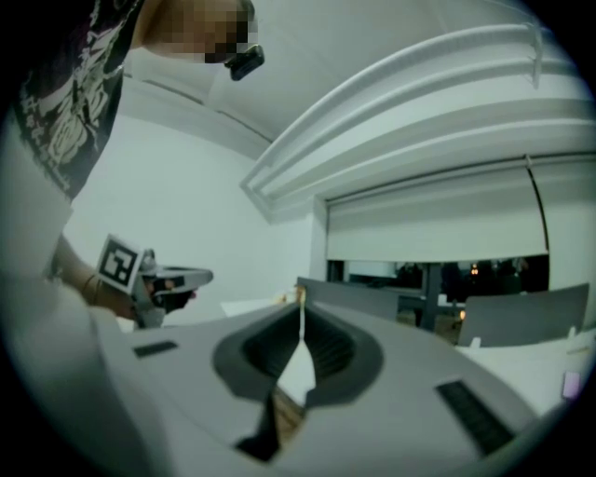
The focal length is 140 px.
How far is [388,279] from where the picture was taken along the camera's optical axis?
99.6cm

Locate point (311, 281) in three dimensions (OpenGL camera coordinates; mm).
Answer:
(81, -360, -1080)

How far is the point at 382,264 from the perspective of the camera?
1.046 metres

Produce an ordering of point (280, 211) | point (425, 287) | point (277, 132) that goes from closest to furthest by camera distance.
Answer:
point (425, 287)
point (280, 211)
point (277, 132)

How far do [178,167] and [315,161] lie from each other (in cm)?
150.9

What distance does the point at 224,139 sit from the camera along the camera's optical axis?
1607 millimetres

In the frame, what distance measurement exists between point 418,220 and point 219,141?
2.400 metres

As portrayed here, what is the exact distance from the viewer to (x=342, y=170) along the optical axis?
116.7cm

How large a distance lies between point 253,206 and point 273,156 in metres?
0.814

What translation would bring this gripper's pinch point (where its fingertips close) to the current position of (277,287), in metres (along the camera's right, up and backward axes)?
(-0.262, -0.536, -1.450)

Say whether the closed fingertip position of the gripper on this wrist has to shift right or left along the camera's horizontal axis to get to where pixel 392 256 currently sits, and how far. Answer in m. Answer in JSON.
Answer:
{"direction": "right", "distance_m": 0.677}

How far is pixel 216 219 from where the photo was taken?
57.41 inches

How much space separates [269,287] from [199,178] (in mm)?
1558

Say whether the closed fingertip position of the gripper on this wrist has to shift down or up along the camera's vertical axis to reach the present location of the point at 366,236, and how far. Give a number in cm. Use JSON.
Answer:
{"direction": "up", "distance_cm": 5.5}

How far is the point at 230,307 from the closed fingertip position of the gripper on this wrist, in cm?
106.6

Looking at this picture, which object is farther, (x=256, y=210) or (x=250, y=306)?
(x=256, y=210)

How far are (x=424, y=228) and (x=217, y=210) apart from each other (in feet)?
6.406

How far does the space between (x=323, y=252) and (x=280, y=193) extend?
978 millimetres

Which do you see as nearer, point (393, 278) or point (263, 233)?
point (393, 278)

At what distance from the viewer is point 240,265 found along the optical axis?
159.0 cm

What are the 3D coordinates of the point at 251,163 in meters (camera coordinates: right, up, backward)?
(-0.707, 1.044, -1.821)

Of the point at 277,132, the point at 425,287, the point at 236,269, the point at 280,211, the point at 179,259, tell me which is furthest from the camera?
the point at 277,132

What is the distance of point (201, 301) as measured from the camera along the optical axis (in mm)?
1249

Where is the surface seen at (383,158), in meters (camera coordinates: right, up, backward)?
(0.599, 0.568, -0.868)

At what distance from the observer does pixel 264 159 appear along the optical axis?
1.193m

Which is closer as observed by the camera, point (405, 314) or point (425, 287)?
point (425, 287)

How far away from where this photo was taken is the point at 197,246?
1.295m
